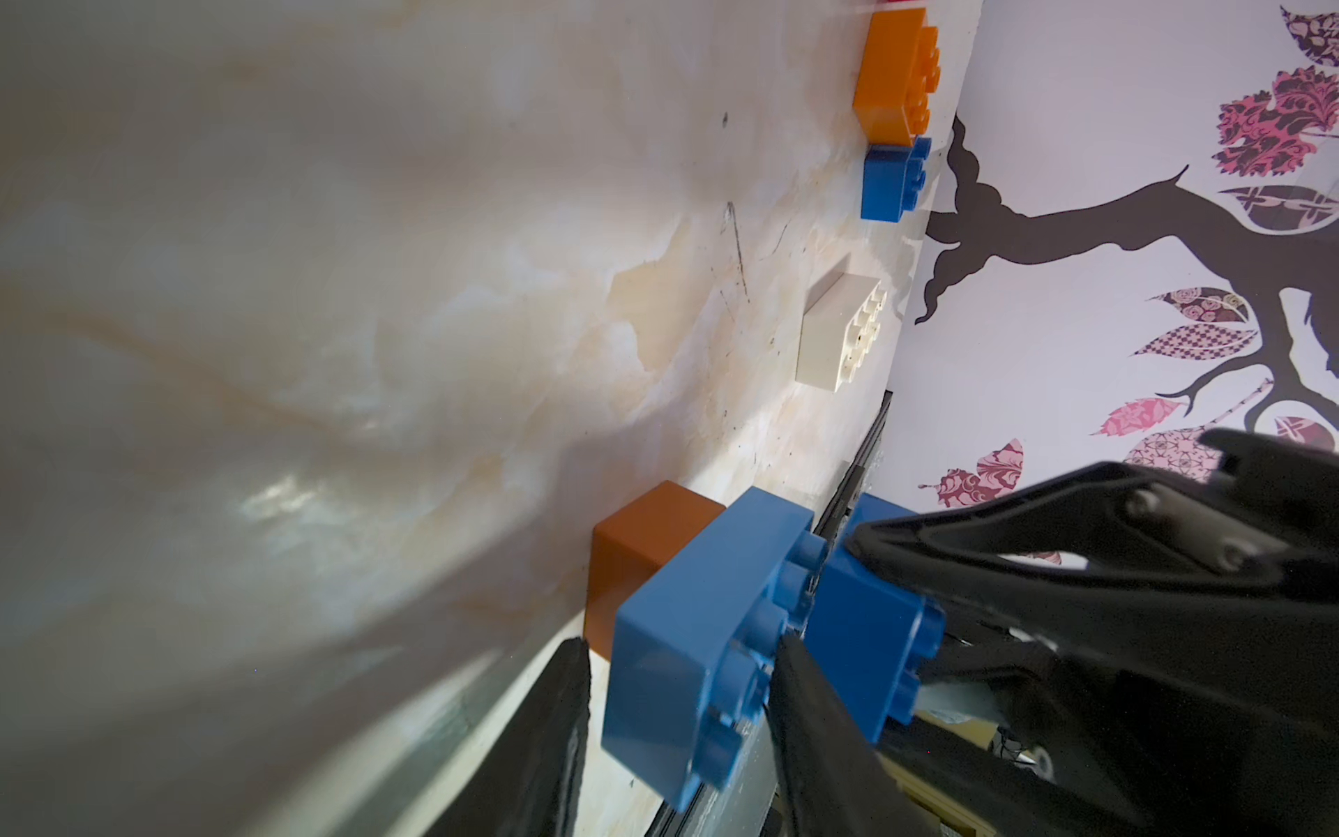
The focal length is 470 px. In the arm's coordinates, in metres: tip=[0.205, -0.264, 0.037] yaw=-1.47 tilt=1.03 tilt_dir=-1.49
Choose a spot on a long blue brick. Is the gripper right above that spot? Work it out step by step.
Long blue brick: pixel (674, 570)
Going straight down, the gripper lands at: (603, 624)
Error right in the image ≈ 0.006 m
Error up in the image ≈ 0.019 m
Image right, in the arm's axes = (cos(yaw), sin(yaw)) = (cos(-1.47), sin(-1.47)) = (0.101, -0.995)
Image up, in the arm's axes = (-sin(yaw), cos(yaw)) = (0.995, 0.101)
Move = error right × image right + error up × image up = 0.006 × (0.101, -0.995) + 0.019 × (0.995, 0.101) = (0.020, -0.004) m
Goal = tip + move = (0.205, -0.264) + (0.020, -0.004) = (0.225, -0.268) m
Length of the move = √(0.020² + (-0.004)²) = 0.02040 m
Lined up (within 0.02 m)? 0.02040 ≥ 0.02, so no
